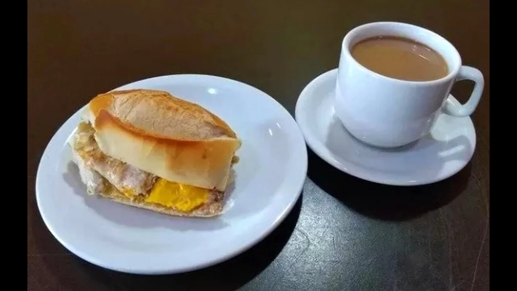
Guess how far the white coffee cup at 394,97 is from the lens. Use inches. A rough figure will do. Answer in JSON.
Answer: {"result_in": 21}
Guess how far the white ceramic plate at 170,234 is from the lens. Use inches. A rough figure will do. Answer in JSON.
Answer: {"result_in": 20}
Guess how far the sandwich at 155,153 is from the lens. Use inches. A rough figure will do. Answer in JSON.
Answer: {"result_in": 20}
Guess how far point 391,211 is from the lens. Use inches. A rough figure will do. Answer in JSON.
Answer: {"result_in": 21}
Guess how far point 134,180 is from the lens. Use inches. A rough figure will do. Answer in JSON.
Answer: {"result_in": 20}
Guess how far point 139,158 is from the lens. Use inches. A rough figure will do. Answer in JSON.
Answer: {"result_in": 20}
